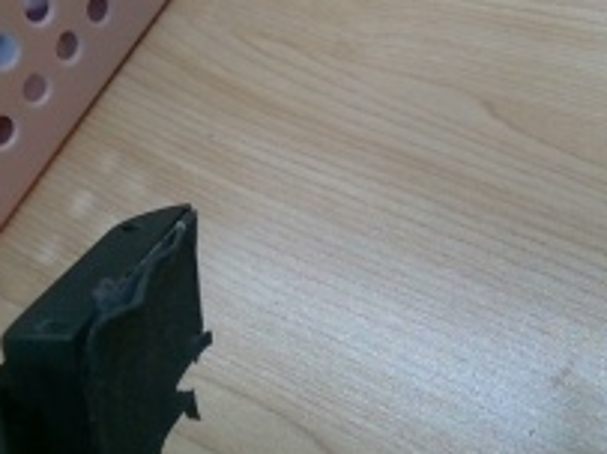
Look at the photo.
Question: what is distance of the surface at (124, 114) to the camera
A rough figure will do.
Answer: 8 in

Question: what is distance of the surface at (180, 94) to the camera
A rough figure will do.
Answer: 8 in

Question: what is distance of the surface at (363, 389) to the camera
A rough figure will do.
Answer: 6 in

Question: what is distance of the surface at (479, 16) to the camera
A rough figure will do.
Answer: 8 in

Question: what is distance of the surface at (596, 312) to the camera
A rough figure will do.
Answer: 6 in

